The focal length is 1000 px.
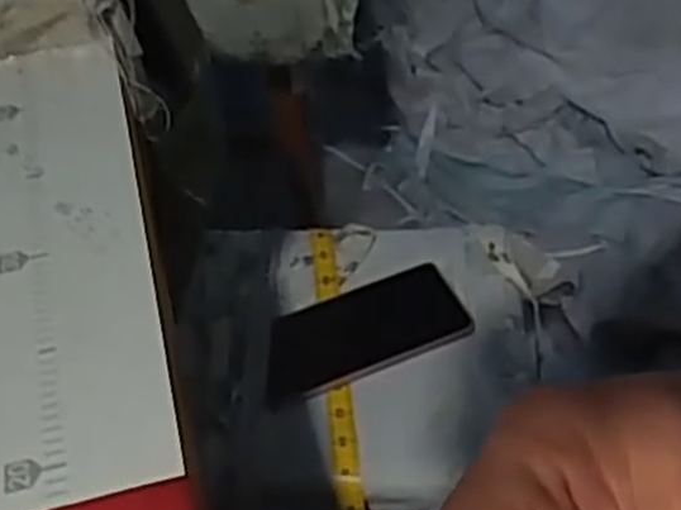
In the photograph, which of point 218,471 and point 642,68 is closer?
point 218,471

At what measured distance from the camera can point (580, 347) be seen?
1298 millimetres

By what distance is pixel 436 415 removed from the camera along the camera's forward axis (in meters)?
0.706

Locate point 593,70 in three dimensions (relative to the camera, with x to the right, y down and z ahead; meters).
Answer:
(0.405, -0.296, 1.597)

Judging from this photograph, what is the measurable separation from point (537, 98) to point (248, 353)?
0.981 meters

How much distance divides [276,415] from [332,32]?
51.2 centimetres

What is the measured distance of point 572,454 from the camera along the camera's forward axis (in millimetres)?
225

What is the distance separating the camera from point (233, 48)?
1.157 m

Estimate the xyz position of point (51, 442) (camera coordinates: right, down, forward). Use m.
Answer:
(-0.093, 0.060, 0.325)

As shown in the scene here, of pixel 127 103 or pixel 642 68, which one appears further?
pixel 642 68

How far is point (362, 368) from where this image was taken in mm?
739

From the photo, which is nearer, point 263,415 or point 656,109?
point 263,415

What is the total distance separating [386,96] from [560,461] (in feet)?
5.130

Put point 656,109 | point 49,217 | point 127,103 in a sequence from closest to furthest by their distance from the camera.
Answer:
point 49,217, point 127,103, point 656,109

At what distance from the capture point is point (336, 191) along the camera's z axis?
5.121ft

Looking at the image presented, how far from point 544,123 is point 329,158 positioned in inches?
13.77

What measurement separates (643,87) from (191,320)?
102.9cm

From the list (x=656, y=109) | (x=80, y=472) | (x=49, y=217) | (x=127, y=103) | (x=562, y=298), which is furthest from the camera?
(x=656, y=109)

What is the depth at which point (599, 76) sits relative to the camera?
5.223 ft

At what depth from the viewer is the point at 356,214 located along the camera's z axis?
5.094ft

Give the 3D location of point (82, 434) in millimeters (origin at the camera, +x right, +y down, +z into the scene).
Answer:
(-83, 58, 326)

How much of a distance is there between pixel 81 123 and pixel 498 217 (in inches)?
44.23

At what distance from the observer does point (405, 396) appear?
0.721 meters
